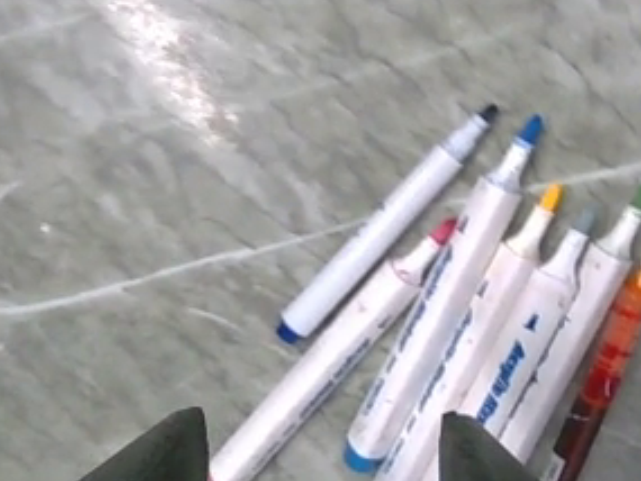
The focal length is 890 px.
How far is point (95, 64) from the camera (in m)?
0.253
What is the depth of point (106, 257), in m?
0.268
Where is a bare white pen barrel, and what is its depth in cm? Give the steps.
Position in the image: (439, 165)
Edge pixels: (283, 338), (495, 106)
Apparent size = √((495 − 283)² + (338 − 106)²) = 314 px
Physical size ≈ 8.7 cm
Distance from the camera = focal length × physical size ÷ apparent size = 890 × 8.7 ÷ 314 = 24.7 cm
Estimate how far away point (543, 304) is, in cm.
23.4
